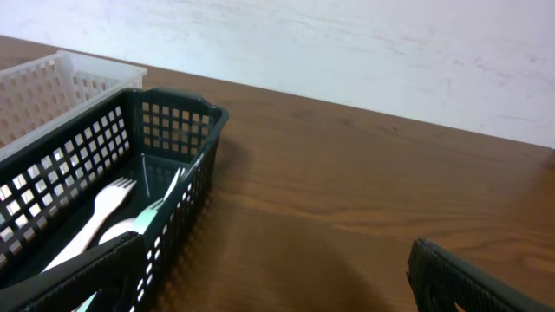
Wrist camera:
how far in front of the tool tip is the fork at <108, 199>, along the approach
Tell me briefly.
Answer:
Looks like 16.2cm.
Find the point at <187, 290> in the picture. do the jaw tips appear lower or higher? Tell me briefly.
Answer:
In the picture, the jaw tips appear higher than the point at <187, 290>.
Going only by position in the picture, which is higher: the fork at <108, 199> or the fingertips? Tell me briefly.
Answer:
The fork at <108, 199> is higher in the picture.
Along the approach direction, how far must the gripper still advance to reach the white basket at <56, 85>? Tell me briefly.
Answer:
27.7cm.
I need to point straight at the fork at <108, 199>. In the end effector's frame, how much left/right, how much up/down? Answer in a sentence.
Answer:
Move 16.7cm left and 8.5cm down.
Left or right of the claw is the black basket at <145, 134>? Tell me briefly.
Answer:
Left, judging by the image.
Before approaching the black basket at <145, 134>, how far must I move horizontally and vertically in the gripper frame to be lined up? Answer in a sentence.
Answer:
Move 15.8cm left and 4.7cm down.
